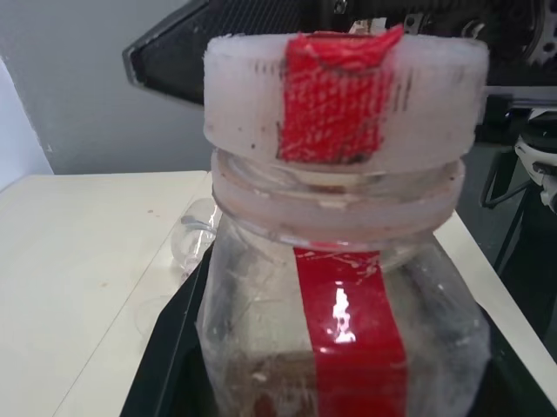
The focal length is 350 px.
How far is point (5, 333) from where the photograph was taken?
32.9cm

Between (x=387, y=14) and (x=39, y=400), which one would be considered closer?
(x=387, y=14)

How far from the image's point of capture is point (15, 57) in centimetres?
60.8

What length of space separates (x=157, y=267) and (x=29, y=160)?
1.646 ft

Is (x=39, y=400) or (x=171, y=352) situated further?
(x=39, y=400)

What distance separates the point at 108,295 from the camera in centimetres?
36.2

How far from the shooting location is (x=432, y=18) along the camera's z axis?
0.097 m

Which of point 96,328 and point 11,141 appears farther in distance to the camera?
point 11,141

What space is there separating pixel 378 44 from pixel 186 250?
334mm

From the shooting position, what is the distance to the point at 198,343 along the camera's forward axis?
6.1 centimetres

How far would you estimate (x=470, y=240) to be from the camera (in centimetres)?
41.4

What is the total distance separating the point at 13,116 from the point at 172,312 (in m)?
0.787

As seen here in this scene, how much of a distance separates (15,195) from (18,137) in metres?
0.131

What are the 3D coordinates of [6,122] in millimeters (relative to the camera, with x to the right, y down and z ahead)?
(-517, -168, 638)

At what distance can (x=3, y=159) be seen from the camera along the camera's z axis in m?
0.640

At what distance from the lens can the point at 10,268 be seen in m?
0.418

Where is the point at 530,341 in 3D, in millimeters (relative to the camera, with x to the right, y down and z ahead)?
(220, 115, 297)

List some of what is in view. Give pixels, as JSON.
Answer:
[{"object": "wine glass", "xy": [193, 235]}]
